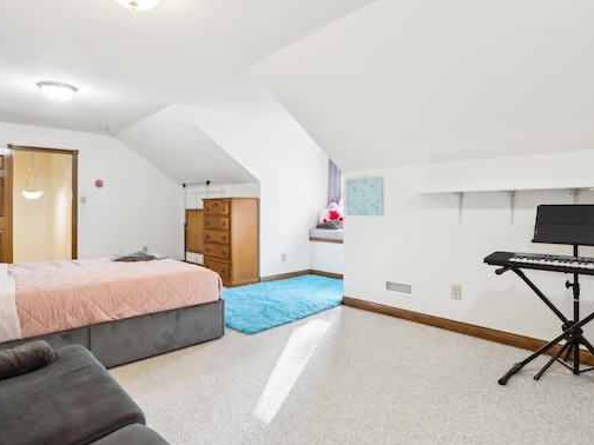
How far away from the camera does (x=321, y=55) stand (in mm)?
2815

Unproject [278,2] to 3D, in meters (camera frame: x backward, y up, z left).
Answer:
(-2.26, 1.34, 0.11)

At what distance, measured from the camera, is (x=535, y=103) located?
251 centimetres

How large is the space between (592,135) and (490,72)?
0.85 metres

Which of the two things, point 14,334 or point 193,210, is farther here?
point 193,210

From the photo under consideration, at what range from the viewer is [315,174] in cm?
621

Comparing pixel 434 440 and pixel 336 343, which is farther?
pixel 336 343

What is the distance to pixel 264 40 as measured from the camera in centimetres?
276

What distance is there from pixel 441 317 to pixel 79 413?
3044mm

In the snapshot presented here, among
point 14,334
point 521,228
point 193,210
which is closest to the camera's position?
point 14,334

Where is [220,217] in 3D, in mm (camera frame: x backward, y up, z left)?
(-5336, 80, 1081)

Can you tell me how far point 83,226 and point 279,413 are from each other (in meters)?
5.15

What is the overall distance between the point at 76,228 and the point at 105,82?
3.06m

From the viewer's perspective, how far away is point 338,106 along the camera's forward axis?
3.29 m

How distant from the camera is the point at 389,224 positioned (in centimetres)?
389

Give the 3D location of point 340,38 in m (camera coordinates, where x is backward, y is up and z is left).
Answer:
(-2.62, 1.29, -0.30)

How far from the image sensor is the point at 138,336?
2.76 metres

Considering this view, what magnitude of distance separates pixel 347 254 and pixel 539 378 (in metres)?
2.16

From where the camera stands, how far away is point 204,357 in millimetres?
2842

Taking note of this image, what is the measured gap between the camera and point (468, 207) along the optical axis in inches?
131

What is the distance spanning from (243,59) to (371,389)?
8.72ft

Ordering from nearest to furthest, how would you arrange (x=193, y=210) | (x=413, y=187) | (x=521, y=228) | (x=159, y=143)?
(x=521, y=228) → (x=413, y=187) → (x=159, y=143) → (x=193, y=210)

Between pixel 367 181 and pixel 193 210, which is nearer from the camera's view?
pixel 367 181
